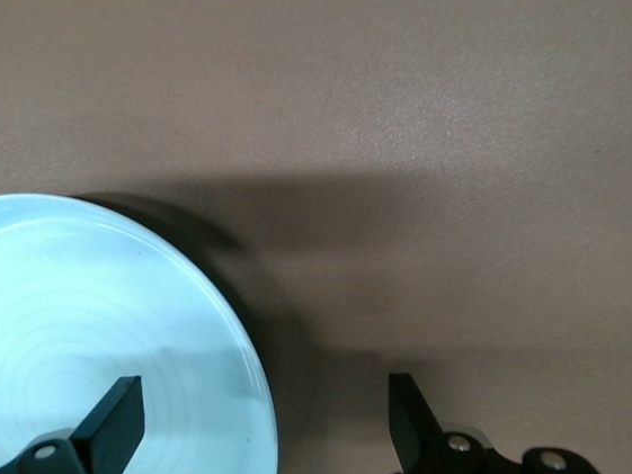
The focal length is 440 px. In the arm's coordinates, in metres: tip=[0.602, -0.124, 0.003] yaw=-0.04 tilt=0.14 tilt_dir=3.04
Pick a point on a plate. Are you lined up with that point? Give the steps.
Plate: pixel (68, 337)
Going straight down, the gripper lands at: (266, 382)
Offset right in the picture ≈ -0.087 m
Offset up in the picture ≈ 0.011 m
Picture right, in the arm's axes = (cos(yaw), sin(yaw)) = (cos(-0.04), sin(-0.04)) = (0.999, -0.040)
Picture up, in the arm's axes = (-sin(yaw), cos(yaw)) = (0.040, 0.999)
Move = offset right × picture right + offset up × picture up = -0.087 × (0.999, -0.040) + 0.011 × (0.040, 0.999) = (-0.086, 0.014) m
New position = tip + move = (0.602, -0.124) + (-0.086, 0.014) = (0.516, -0.110) m
Length of the move = √((-0.086)² + 0.014²) = 0.087 m
Lined up (within 0.02 m)? 0.087 ≥ 0.02, so no
